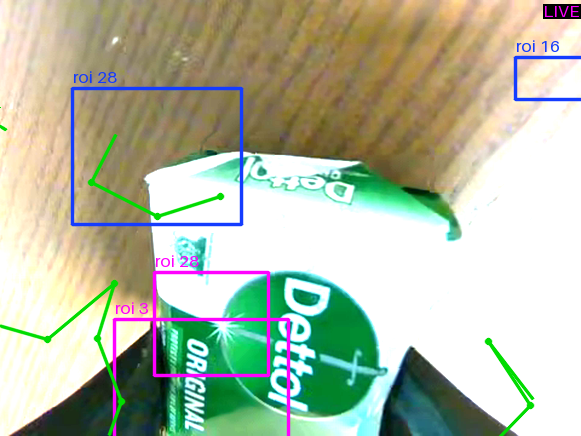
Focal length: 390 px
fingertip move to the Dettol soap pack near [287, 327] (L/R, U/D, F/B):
right 0 inches / up 1 inch / back 1 inch
